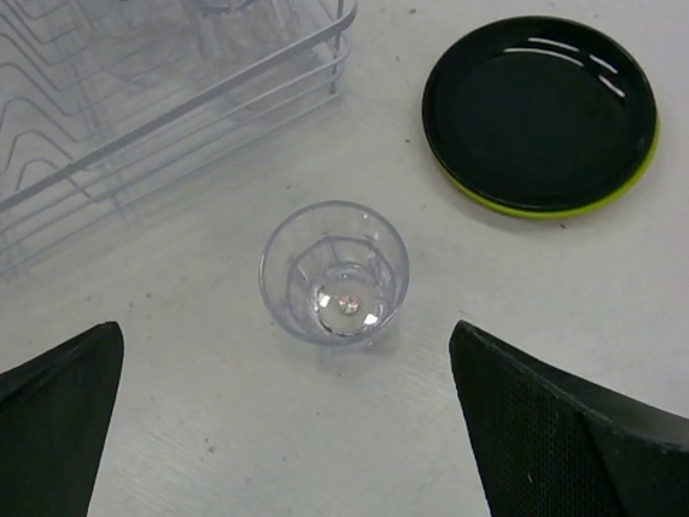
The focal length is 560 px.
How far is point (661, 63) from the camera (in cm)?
39.6
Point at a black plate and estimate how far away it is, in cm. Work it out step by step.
Location: (541, 111)
Edges: (424, 115), (657, 115)
Size in pixels = 657 - 424 = 233 px
Actual size: about 14.7 cm
Distance = focal length * actual size / size in pixels = 560 * 14.7 / 233 = 35.3 cm
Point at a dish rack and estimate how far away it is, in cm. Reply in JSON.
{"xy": [2, 112], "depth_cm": 50.9}
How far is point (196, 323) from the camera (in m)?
0.41
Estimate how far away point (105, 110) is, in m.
0.49
